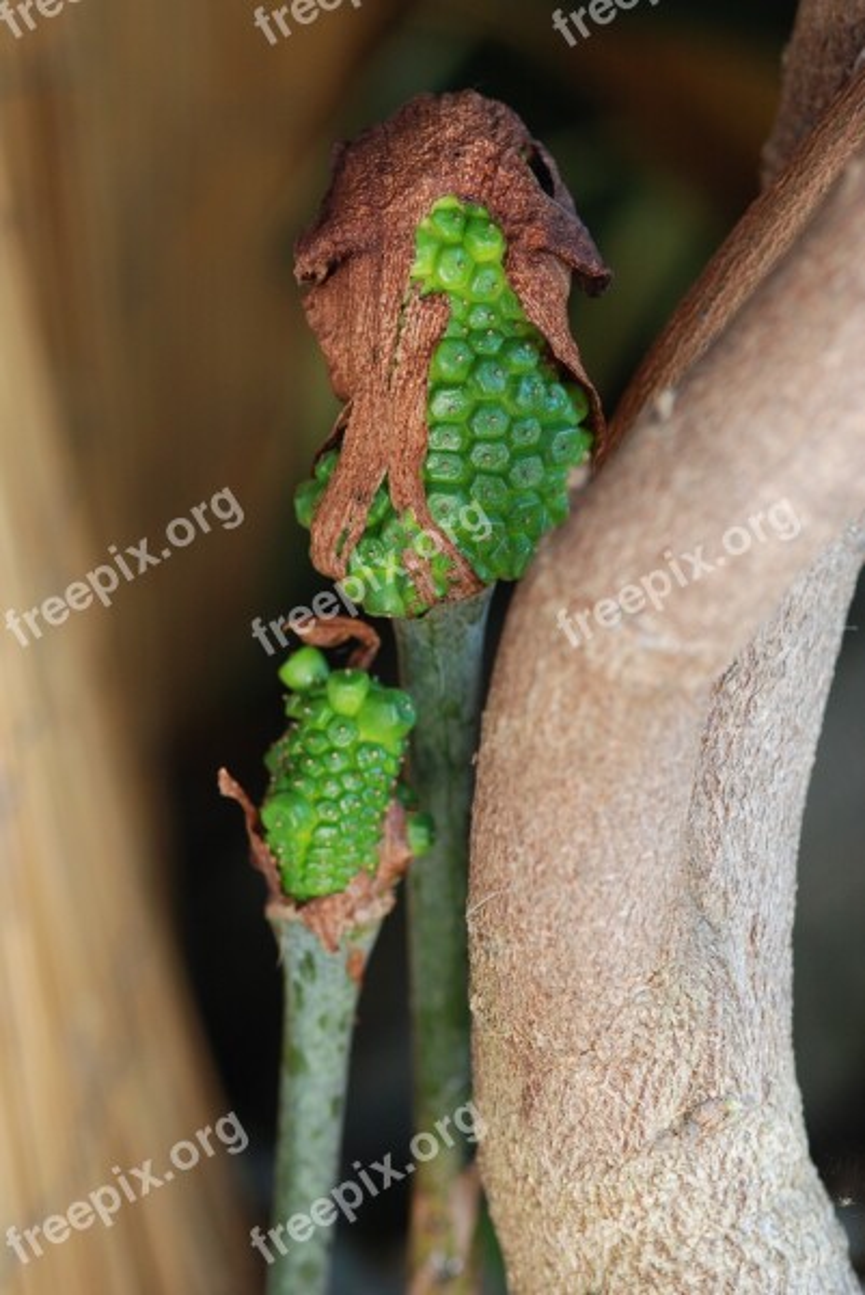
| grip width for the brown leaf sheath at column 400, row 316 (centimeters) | 3.2 |
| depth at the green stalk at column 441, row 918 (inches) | 12.0 |
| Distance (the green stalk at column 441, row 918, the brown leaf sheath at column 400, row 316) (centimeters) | 8.7 |
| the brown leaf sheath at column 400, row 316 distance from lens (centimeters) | 25.7 |
